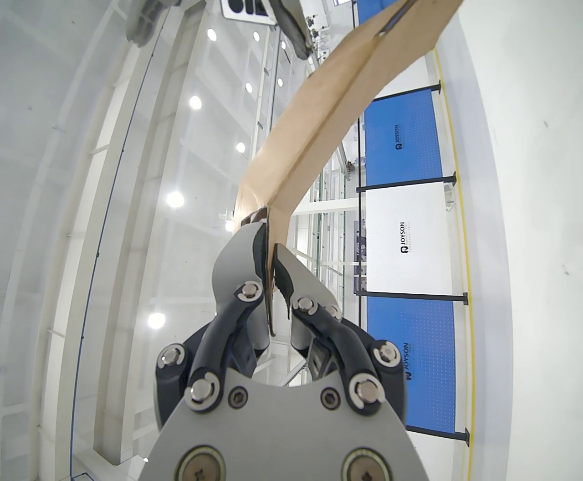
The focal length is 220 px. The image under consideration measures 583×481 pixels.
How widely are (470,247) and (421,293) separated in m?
0.659

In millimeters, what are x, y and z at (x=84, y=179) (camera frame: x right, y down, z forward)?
(-4340, -1448, 4502)

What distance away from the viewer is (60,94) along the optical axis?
4.035 metres

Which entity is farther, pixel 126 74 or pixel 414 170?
pixel 126 74

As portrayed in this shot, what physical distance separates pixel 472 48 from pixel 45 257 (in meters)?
6.298

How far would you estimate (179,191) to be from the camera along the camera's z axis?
5621 mm

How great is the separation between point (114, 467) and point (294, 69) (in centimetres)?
1267.5

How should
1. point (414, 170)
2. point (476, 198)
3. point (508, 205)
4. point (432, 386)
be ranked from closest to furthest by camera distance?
point (508, 205) < point (476, 198) < point (432, 386) < point (414, 170)

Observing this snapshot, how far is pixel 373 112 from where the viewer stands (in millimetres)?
3032

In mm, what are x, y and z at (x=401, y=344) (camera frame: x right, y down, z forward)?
(1269, 1065, 2313)

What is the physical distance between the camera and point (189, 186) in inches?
229.81

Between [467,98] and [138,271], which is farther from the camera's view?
[138,271]

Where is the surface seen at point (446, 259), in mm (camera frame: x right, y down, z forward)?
(1744, 146, 2284)

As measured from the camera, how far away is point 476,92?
5.595 ft

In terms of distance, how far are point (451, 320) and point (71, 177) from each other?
6985 mm

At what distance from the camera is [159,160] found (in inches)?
206.22

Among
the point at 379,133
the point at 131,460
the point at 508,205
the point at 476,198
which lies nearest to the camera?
the point at 508,205

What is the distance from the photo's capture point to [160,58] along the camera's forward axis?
5.382m

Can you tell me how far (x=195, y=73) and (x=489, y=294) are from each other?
7.553 m

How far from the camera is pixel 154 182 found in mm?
5204

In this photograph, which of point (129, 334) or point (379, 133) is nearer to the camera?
point (379, 133)

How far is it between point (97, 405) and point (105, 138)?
19.364 feet

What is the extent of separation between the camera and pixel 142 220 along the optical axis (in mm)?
5229
